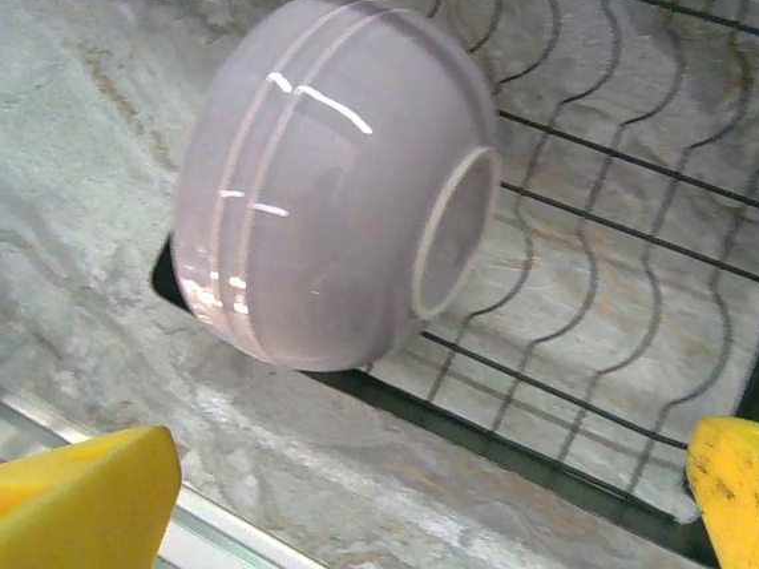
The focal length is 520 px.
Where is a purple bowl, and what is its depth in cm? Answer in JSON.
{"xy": [332, 184], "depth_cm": 15.2}
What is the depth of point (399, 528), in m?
0.283
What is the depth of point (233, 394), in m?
0.306
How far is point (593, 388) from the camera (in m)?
0.281
